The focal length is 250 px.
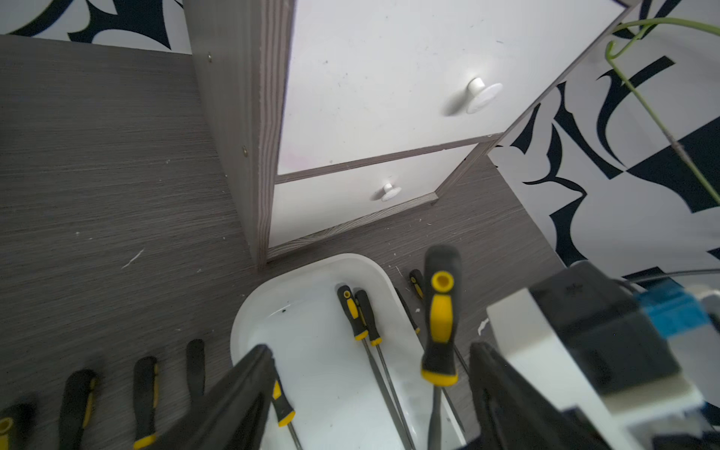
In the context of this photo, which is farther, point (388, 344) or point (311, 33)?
point (388, 344)

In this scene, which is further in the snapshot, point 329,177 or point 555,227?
point 555,227

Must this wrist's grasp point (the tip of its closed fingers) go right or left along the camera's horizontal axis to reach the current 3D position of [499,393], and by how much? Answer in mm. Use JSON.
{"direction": "right", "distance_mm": 39}

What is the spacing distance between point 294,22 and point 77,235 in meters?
0.321

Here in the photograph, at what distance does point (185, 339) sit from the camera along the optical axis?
0.247 m

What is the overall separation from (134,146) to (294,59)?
33.8 centimetres

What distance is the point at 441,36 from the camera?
5.61 inches

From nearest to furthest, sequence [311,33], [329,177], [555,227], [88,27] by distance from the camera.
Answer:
[311,33] → [329,177] → [88,27] → [555,227]

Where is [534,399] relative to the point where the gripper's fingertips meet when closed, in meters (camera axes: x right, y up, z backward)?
(0.044, 0.005, 0.029)

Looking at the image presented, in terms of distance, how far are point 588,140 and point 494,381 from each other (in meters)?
0.637

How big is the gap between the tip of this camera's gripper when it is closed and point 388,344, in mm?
218

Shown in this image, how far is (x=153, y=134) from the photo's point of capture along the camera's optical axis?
338 mm

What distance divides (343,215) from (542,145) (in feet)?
1.772

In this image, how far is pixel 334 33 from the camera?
111 millimetres

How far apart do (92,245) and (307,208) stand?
0.734 feet

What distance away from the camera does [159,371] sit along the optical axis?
22.9 cm

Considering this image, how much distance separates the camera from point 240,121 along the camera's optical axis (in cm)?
16.4

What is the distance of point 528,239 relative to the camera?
20.24 inches

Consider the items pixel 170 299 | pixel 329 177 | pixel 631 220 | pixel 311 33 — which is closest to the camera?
pixel 311 33

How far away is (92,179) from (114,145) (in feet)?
0.168

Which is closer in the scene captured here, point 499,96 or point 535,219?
point 499,96

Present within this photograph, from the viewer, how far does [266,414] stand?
89 millimetres

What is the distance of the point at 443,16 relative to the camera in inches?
5.17

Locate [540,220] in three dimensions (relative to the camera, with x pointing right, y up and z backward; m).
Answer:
(0.427, -0.009, -0.618)

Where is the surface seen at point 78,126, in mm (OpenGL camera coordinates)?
(-354, 104, -309)

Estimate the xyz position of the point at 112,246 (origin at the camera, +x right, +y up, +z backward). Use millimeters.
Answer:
(-265, -29, -261)

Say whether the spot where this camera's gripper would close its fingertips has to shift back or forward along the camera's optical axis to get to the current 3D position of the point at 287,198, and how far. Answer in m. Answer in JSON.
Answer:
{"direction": "forward", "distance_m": 0.117}
